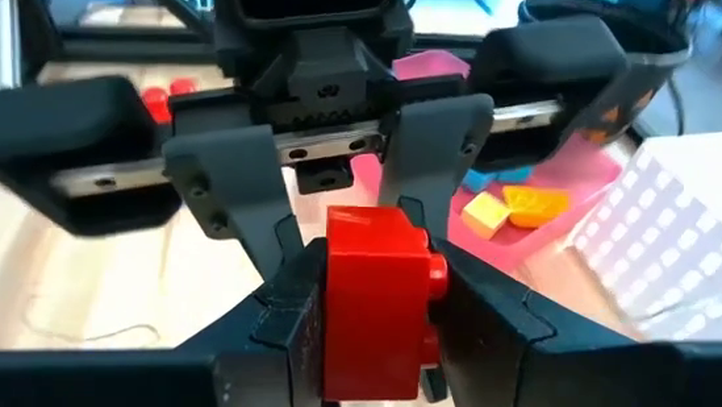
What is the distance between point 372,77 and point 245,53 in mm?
38

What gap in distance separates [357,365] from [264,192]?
0.162 ft

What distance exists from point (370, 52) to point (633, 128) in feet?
1.752

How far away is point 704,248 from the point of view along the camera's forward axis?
292 millimetres

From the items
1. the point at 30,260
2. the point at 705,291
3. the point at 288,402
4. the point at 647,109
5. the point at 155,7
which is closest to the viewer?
the point at 288,402

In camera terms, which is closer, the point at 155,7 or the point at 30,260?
the point at 30,260

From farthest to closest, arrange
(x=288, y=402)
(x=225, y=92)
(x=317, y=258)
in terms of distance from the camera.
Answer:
(x=225, y=92)
(x=317, y=258)
(x=288, y=402)

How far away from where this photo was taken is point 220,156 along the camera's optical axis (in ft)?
0.350

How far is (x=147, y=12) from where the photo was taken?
2.018 feet

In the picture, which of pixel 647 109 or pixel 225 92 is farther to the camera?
pixel 647 109

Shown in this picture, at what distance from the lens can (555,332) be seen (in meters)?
0.062

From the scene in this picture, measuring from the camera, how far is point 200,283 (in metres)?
0.332

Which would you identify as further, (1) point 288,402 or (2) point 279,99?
(2) point 279,99

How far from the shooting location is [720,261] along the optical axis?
0.927 ft

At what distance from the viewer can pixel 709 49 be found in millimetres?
2790

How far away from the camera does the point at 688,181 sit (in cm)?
30.0

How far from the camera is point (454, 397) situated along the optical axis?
0.293 feet

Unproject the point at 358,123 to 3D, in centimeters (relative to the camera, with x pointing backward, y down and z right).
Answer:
(-13.9, -2.6, -0.1)

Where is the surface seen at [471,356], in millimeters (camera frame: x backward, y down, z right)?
(-79, 28, 20)

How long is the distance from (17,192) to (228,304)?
22.2cm

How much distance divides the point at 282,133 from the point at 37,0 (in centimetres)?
51.8

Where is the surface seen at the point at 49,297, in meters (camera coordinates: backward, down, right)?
(-0.306, 0.069, -0.229)

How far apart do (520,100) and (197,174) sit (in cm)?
10.8
